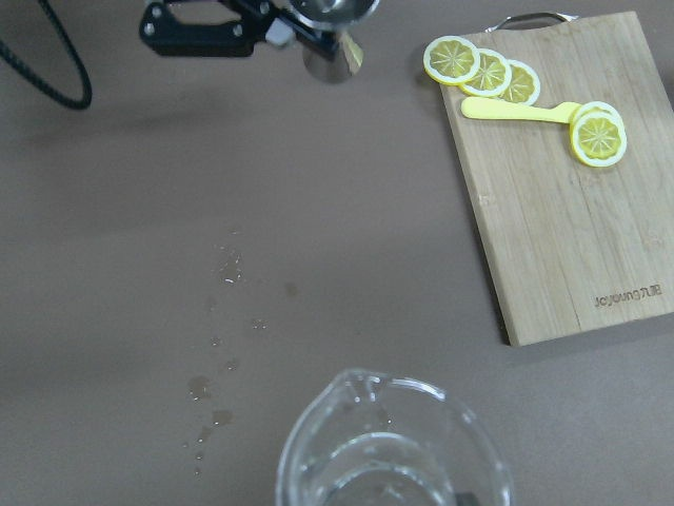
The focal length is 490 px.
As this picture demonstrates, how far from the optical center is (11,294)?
1.465 ft

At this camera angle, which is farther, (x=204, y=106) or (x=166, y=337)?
(x=204, y=106)

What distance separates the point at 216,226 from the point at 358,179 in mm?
149

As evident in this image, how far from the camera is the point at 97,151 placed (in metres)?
0.484

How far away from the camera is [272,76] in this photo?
51.6 cm

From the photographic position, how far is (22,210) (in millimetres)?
465

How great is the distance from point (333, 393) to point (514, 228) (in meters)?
0.236

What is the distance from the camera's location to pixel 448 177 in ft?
1.649

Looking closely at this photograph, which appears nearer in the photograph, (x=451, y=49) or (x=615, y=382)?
(x=615, y=382)

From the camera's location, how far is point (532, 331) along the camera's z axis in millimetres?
455

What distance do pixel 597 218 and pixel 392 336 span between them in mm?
237

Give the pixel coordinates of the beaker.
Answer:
(392,447)

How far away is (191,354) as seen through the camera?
1.463ft

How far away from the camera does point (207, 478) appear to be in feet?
1.389

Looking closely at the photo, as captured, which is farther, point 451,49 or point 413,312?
point 451,49

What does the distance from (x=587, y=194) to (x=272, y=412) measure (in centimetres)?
37.3

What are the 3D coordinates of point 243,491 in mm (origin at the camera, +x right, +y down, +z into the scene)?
(-82, 209, 423)

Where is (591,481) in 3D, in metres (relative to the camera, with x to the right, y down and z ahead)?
(0.231, 0.210, 0.444)
